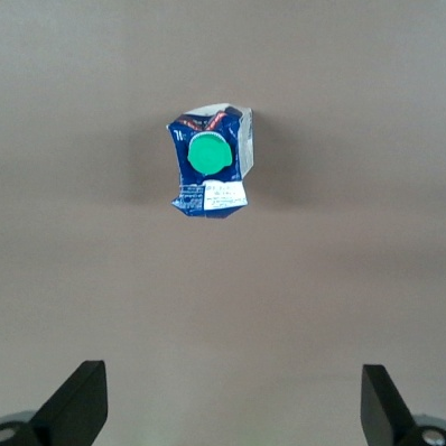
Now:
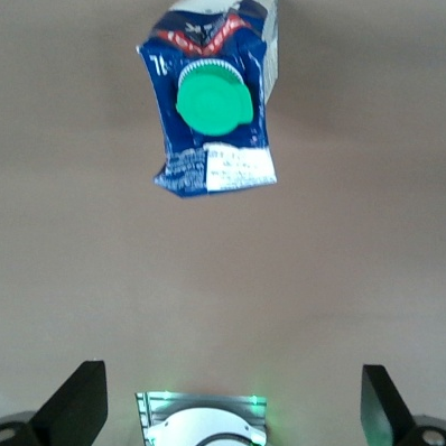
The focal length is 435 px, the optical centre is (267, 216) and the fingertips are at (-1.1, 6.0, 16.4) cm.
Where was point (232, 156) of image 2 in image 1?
[220, 188]
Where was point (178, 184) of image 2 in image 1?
[186, 205]
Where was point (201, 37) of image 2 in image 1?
[202, 125]
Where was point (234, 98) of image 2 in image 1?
[221, 150]
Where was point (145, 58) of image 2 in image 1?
[170, 131]
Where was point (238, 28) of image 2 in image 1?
[223, 116]
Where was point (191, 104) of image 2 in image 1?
[196, 156]
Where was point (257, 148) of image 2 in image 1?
[235, 181]
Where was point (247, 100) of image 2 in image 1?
[228, 152]
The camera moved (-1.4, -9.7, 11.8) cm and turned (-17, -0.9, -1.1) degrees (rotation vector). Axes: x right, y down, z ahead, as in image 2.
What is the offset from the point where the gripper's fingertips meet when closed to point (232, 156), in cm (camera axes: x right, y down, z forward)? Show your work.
In image 1: (220, 188)
Lens distortion: small
Corrected for the turn = (220, 188) rotated by (17, 0.9, 1.1) degrees = (226, 51)
Shift in y = 51 − 156 = -105 px
Pixels from centre = 51 − 216 = -165 px
Depth = (focal length × move down − pixels from centre × move ahead) ÷ shift = (435 × (-9.7) − (-165) × 11.8) ÷ (-105) = (-4219.5 − (-1947)) ÷ (-105) = -2272.5 ÷ (-105) = 21.6 cm
Right of the camera = (x − centre x) × depth ÷ focal length = (232 − 267) × 21.6 ÷ 435 = -1.7 cm
Down from the camera = (y − centre y) × depth ÷ focal length = (156 − 216) × 21.6 ÷ 435 = -3.0 cm
Offset = (right, down, depth) − fingertips = (-1.7, -3.0, 21.6) − (-1.1, 6.0, 16.4) = (-0.6, -9.0, 5.2) cm
Between the fingers? no
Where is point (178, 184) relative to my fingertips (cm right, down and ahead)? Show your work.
In image 1: (186, 205)
Lens distortion: small
Corrected for the turn = (186, 205) rotated by (17, 0.9, 1.1) degrees = (190, 70)
Shift in y = 70 − 184 = -114 px
Pixels from centre = 70 − 216 = -146 px
Depth = (focal length × move down − pixels from centre × move ahead) ÷ shift = (435 × (-9.7) − (-146) × 11.8) ÷ (-114) = (-4219.5 − (-1722.8)) ÷ (-114) = -2496.7 ÷ (-114) = 21.9 cm
Right of the camera = (x − centre x) × depth ÷ focal length = (178 − 267) × 21.9 ÷ 435 = -4.5 cm
Down from the camera = (y − centre y) × depth ÷ focal length = (184 − 216) × 21.9 ÷ 435 = -1.6 cm
Offset = (right, down, depth) − fingertips = (-4.5, -1.6, 21.9) − (-1.1, 6.0, 16.4) = (-3.4, -7.6, 5.5) cm
Between the fingers? no
